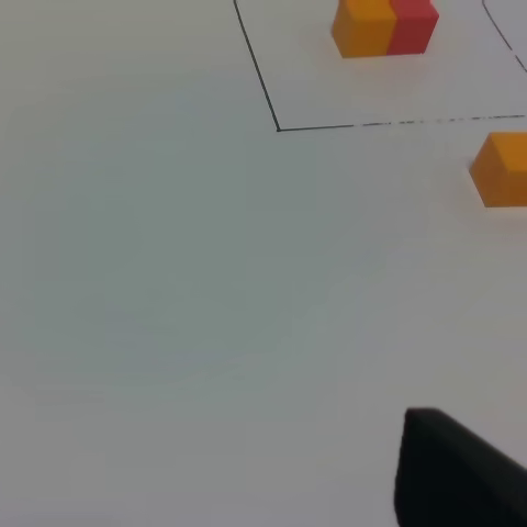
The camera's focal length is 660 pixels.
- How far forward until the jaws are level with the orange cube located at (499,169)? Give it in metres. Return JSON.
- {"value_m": 0.359}
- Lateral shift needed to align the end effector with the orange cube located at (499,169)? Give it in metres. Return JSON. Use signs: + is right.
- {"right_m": 0.222}
